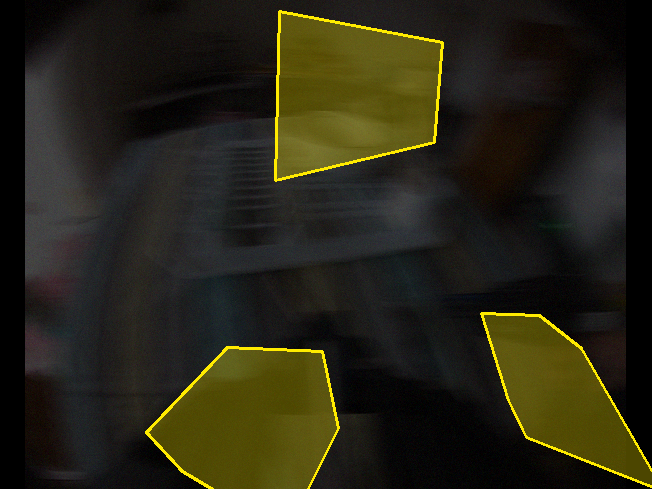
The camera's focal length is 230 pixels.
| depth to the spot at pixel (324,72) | 97 cm |
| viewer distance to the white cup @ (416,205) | 26 cm |
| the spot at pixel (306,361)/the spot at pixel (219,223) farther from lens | The spot at pixel (219,223) |
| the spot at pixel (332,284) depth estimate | 24 cm |
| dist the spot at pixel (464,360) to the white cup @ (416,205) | 19 cm |
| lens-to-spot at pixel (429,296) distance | 25 cm |
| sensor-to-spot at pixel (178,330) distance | 18 cm |
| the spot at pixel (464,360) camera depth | 21 cm |
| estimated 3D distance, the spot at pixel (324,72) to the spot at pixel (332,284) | 127 cm |
